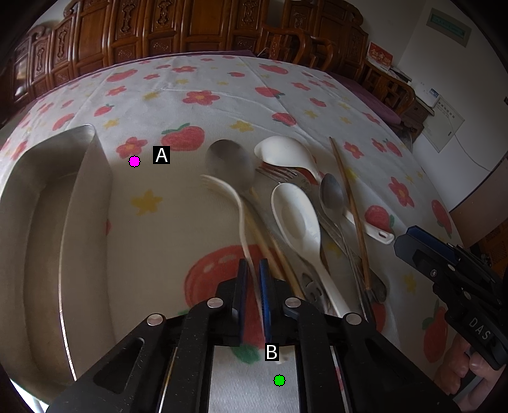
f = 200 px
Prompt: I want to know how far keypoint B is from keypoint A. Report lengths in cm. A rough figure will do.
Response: approximately 22cm

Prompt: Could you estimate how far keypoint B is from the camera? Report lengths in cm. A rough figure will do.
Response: approximately 10cm

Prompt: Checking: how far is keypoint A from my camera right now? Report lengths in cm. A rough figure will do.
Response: approximately 16cm

